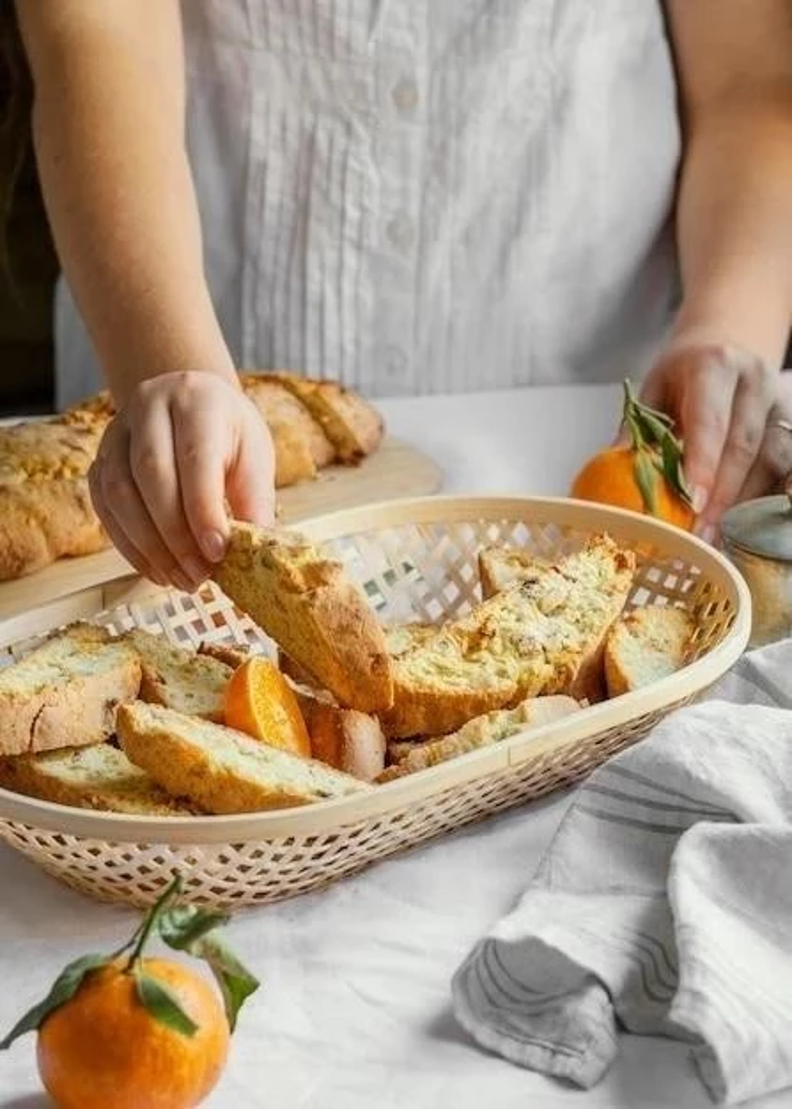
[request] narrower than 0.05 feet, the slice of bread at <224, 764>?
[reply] no
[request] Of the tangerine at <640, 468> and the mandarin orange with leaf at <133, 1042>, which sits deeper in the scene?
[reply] the tangerine
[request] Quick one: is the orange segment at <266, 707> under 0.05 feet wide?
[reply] no
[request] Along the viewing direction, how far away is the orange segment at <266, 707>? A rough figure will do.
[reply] about 4 feet
